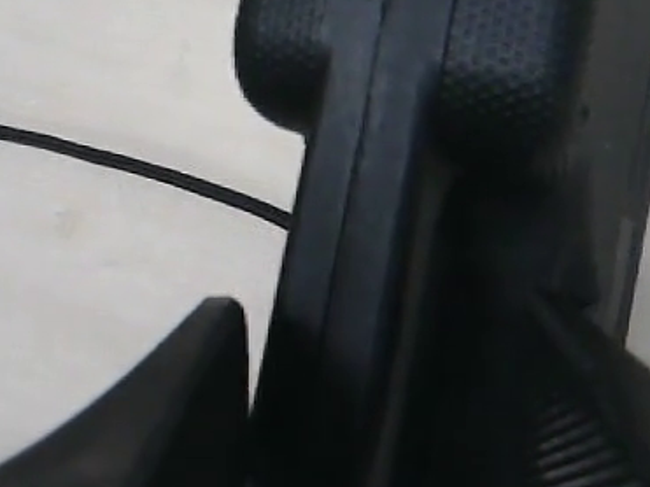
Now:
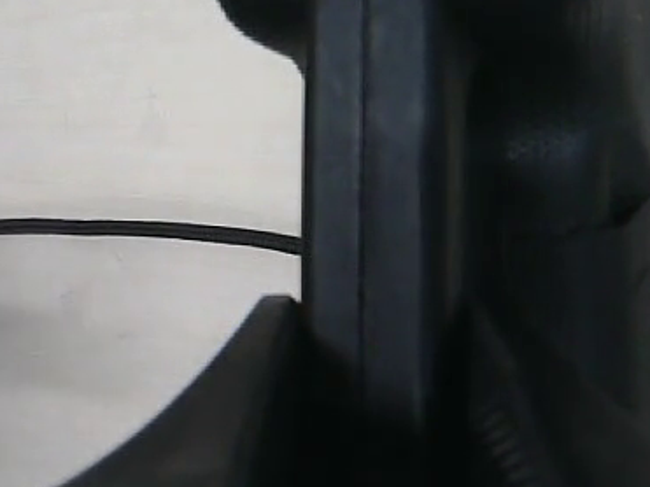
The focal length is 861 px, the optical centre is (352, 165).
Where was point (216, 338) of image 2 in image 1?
[194, 288]
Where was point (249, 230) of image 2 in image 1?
[248, 196]
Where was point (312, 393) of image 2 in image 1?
moved
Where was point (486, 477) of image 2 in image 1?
on the gripper
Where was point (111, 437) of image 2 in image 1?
[76, 354]
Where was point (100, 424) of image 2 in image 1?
[69, 341]
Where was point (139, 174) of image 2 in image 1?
[157, 118]
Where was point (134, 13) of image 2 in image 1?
out of view
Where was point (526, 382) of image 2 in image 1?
on the gripper
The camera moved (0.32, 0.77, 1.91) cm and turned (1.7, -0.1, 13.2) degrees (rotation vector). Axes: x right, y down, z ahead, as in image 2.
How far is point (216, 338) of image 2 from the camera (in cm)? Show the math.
In image 1: (194, 288)
Lens distortion: small
Corrected for the turn = (194, 288) rotated by (-1.7, 0.1, -13.2) degrees = (230, 347)
Shift in x = 230 - 216 = 14 px
Pixels from centre = 230 - 352 = -122 px
Depth = (focal length * move right - pixels from centre * move ahead) / shift = (861 * 0.32 - (-122) * 1.91) / 14 = (275.52 - (-233.02)) / 14 = 508.54 / 14 = 36.3 cm
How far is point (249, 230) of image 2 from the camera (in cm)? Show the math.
In image 1: (248, 196)
Lens distortion: small
Corrected for the turn = (248, 196) rotated by (-1.7, 0.1, -13.2) degrees = (262, 244)
Shift in y = 244 - 230 = 14 px
Pixels from centre = 244 - 165 = 79 px
Depth = (focal length * move down - pixels from centre * move ahead) / shift = (861 * 0.77 - 79 * 1.91) / 14 = (662.97 - 150.89) / 14 = 512.08 / 14 = 36.6 cm
